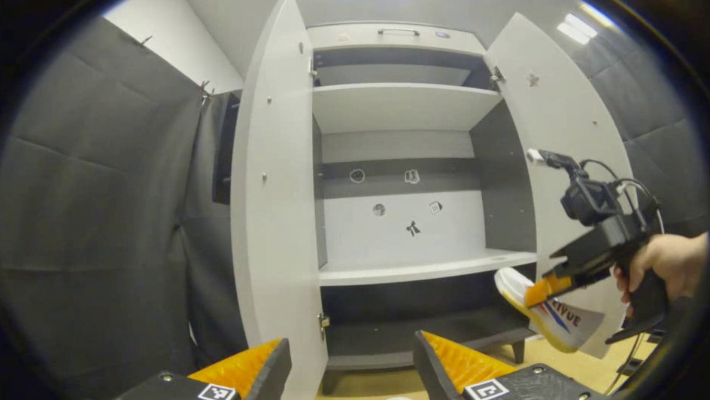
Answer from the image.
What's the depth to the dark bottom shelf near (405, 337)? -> about 44 cm
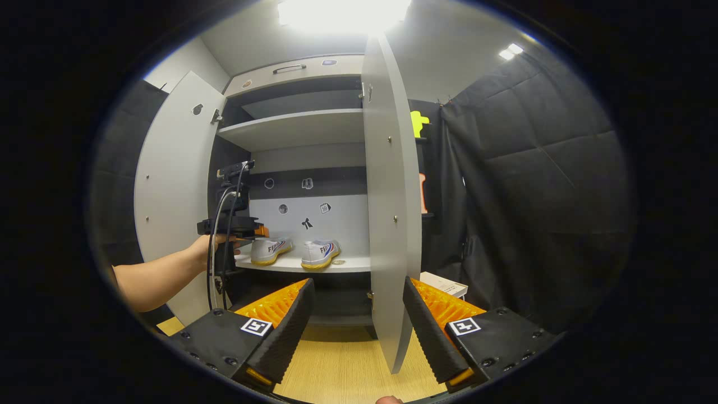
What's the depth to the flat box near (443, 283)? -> about 68 cm
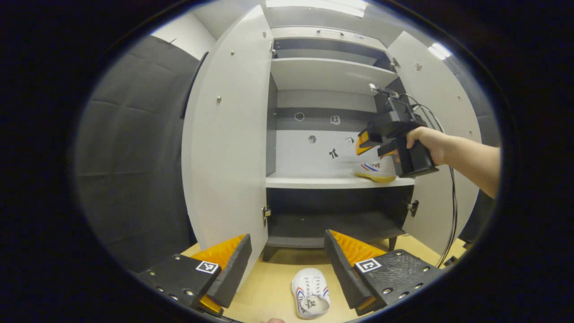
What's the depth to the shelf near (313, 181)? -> about 36 cm
